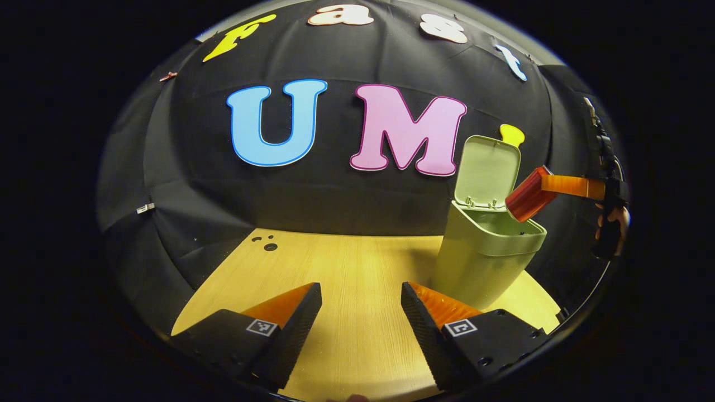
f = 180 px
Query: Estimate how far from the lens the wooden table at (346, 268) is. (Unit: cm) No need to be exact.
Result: 54
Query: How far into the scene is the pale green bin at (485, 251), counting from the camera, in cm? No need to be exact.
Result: 25
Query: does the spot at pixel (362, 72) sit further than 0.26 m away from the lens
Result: Yep
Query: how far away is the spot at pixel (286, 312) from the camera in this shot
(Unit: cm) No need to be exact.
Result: 9
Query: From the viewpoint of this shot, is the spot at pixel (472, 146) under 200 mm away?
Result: Nope
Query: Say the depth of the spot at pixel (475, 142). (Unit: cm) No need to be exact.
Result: 34
